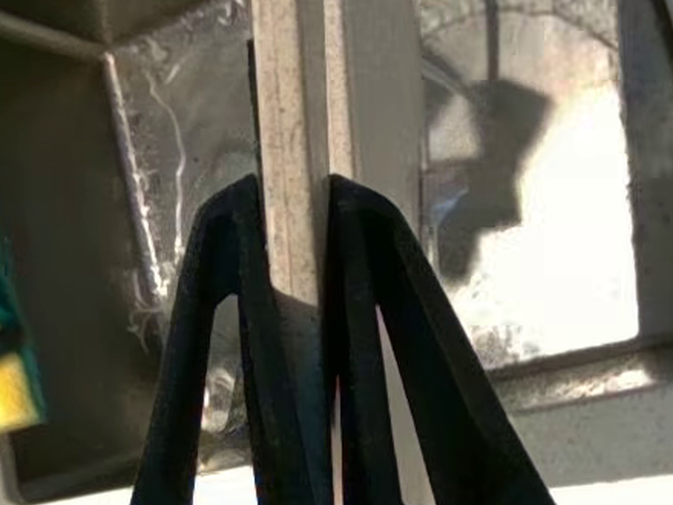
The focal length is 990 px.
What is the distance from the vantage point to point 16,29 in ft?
2.650

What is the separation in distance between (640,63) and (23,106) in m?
0.485

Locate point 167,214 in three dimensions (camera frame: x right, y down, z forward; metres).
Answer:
(-0.155, -0.036, 0.867)

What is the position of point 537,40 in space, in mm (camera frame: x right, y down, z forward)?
(143, -156, 737)

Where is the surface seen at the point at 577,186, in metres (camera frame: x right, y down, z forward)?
(0.167, -0.048, 0.724)

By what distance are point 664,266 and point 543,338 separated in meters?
0.097

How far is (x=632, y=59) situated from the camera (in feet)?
2.321

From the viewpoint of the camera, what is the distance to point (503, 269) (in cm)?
74.6

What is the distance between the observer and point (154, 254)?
0.871 meters

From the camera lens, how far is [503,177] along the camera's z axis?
74.8 cm

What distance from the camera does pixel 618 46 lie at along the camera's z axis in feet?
2.333

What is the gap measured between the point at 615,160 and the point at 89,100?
0.457 meters

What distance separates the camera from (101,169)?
0.864m

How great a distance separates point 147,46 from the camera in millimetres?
886

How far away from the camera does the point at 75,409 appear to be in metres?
0.769
